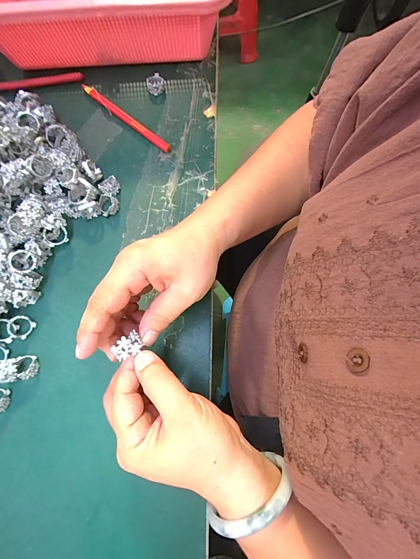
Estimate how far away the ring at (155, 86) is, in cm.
34.8
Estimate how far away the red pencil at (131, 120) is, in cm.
33.4
